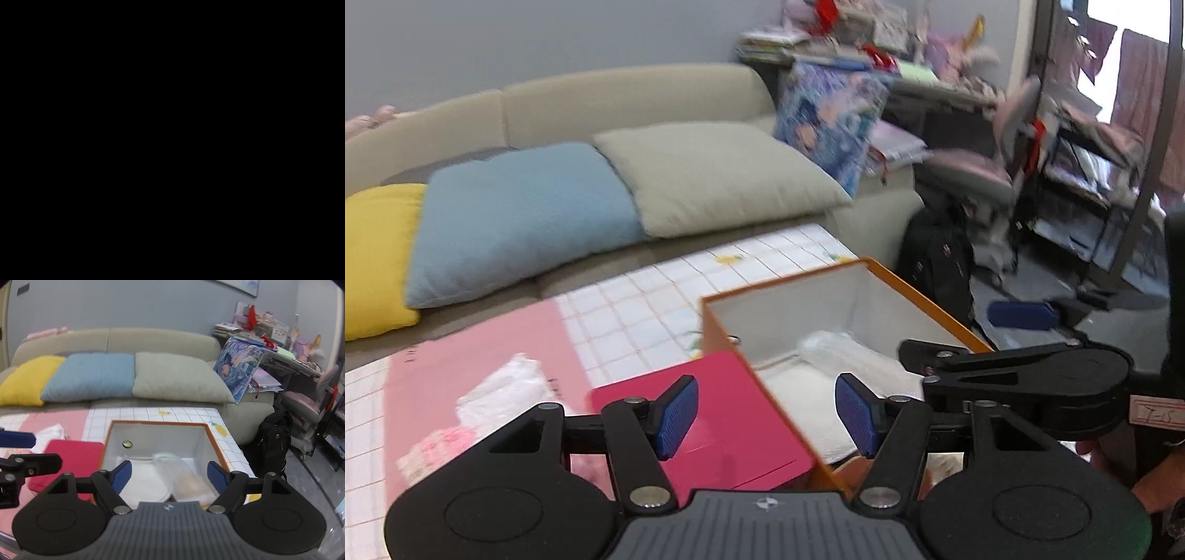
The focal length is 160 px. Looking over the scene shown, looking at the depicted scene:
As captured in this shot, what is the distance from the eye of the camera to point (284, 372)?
1.16 meters

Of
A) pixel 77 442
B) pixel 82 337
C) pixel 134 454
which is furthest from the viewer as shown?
pixel 82 337

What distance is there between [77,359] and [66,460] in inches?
26.45

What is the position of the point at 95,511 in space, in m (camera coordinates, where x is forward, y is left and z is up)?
(0.052, 0.029, -0.034)

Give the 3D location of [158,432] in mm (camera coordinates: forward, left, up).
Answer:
(350, 27, -15)

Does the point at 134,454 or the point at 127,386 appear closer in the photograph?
the point at 134,454

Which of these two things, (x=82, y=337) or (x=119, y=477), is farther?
(x=82, y=337)

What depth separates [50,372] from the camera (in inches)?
23.38

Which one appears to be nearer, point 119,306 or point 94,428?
point 94,428

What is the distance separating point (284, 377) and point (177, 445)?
1.85m

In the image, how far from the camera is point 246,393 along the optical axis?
77.6 cm

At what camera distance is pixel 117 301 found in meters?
1.01

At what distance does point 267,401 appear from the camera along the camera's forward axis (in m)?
0.84

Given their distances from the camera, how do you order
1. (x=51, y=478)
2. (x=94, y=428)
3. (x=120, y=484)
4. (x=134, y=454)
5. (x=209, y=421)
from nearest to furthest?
(x=120, y=484) < (x=51, y=478) < (x=134, y=454) < (x=94, y=428) < (x=209, y=421)

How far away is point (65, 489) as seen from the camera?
0.231 feet

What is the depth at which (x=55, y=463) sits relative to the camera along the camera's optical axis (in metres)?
0.10

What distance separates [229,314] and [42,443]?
1.74m

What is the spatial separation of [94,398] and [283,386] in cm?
204.8

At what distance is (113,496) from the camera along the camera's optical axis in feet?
0.21

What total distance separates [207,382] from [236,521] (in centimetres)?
66.1

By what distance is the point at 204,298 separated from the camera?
3.692 feet

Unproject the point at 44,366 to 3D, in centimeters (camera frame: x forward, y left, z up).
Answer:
(60.3, 64.8, 30.0)

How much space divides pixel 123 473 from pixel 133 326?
1.41 m
